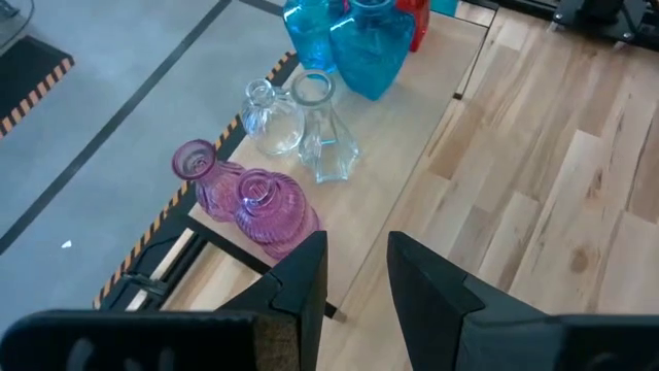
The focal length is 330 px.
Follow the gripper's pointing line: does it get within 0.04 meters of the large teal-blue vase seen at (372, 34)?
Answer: No.
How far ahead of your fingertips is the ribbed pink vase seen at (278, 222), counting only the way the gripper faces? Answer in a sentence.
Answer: Counting only the direction the gripper points, the ribbed pink vase seen at (278, 222) is ahead of the jaw tips by 5.4 inches.
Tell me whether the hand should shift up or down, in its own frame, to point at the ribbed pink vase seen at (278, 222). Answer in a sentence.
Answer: In gripper coordinates, the vertical direction toward the ribbed pink vase seen at (278, 222) is down.
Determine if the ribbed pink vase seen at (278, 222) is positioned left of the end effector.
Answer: Yes.
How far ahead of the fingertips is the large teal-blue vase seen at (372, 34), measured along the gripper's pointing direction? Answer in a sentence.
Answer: Counting only the direction the gripper points, the large teal-blue vase seen at (372, 34) is ahead of the jaw tips by 10.3 inches.
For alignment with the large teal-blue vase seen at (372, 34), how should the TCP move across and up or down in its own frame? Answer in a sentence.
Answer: To line the gripper up with the large teal-blue vase seen at (372, 34) in its own frame, it should move 1.1 inches right and 3.4 inches up.
